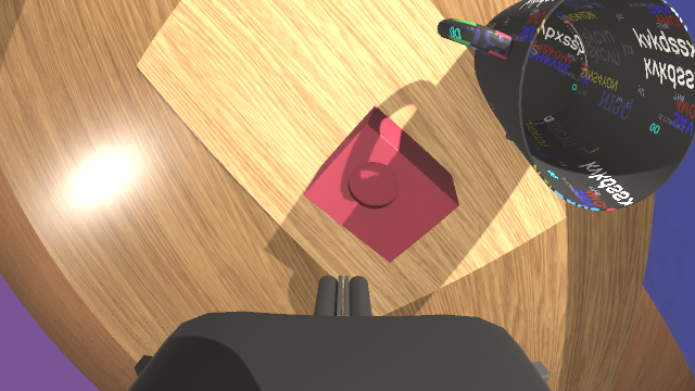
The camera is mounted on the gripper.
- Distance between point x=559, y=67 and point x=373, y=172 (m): 0.15
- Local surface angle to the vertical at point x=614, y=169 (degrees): 1
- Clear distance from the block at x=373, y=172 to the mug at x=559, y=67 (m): 0.05
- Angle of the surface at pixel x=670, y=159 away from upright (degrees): 0
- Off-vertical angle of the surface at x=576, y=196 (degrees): 0
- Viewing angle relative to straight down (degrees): 29
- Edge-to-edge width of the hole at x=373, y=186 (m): 0.03
